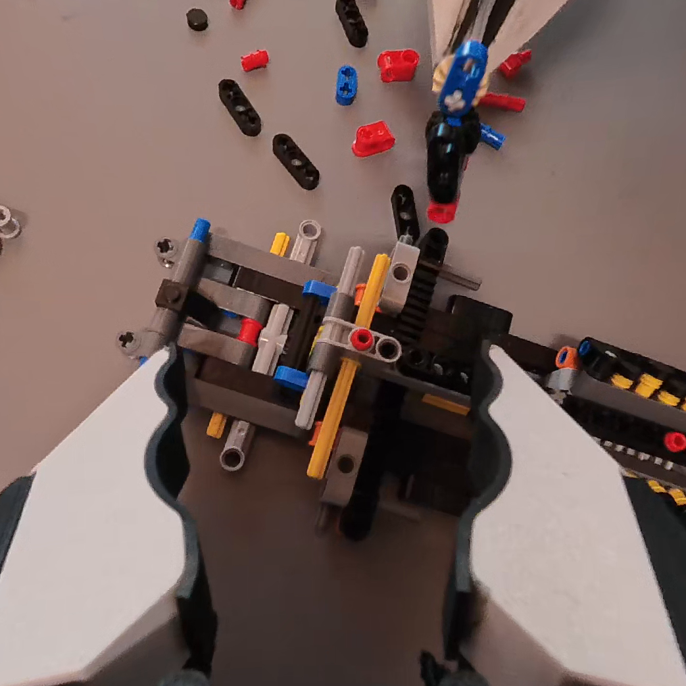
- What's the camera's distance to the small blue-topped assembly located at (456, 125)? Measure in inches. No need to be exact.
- Estimated at 5 in.
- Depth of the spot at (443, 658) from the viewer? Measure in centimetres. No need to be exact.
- 15 cm from the camera.
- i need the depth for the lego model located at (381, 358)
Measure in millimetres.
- It's about 147 mm away.
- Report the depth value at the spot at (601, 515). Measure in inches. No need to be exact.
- I'd estimate 3 in.
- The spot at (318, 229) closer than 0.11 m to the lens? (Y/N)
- N.
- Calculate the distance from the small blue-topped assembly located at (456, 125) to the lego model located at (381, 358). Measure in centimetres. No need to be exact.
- I get 6 cm.
